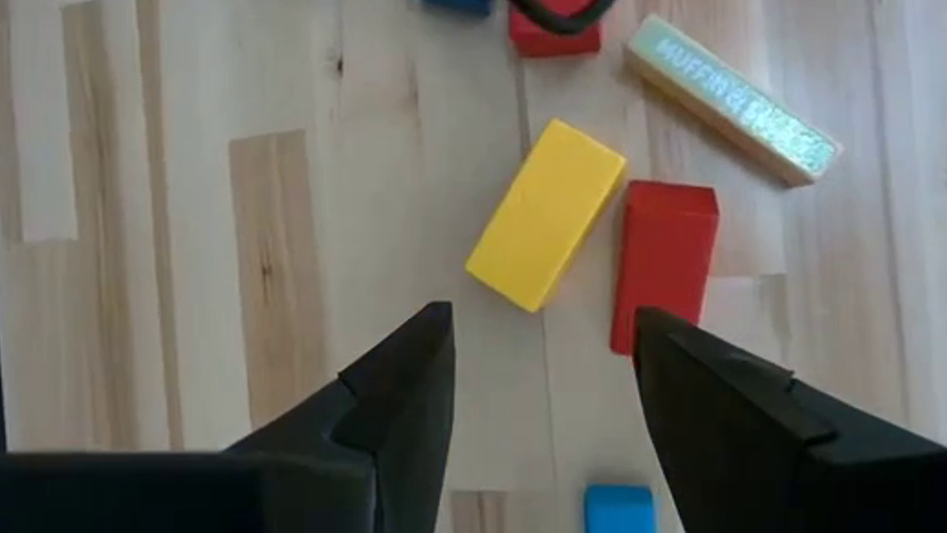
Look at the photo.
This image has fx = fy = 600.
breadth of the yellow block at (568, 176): 2.9 centimetres
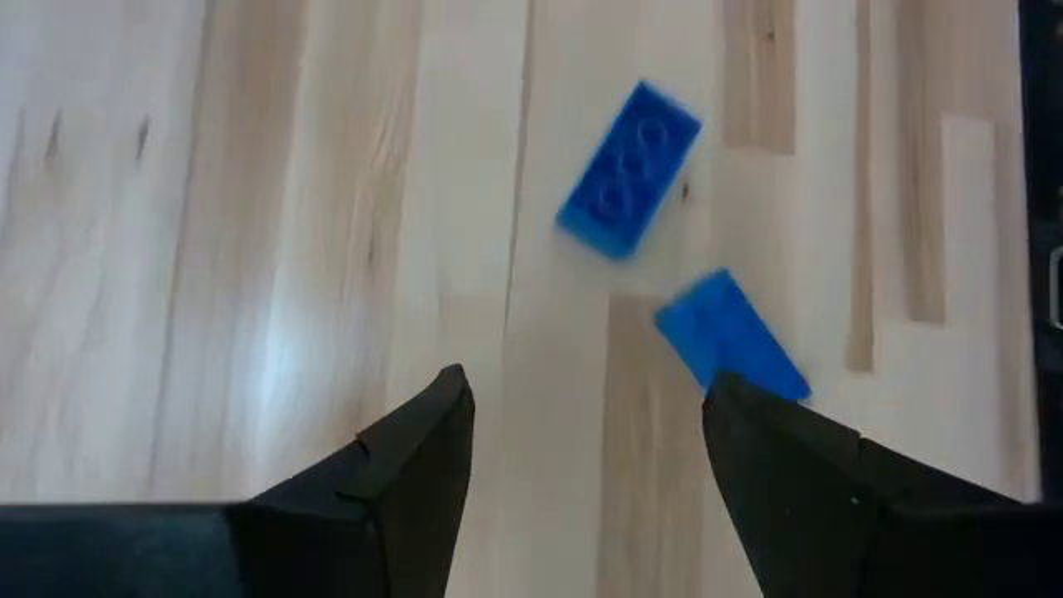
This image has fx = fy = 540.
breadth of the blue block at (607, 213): 3.1 centimetres
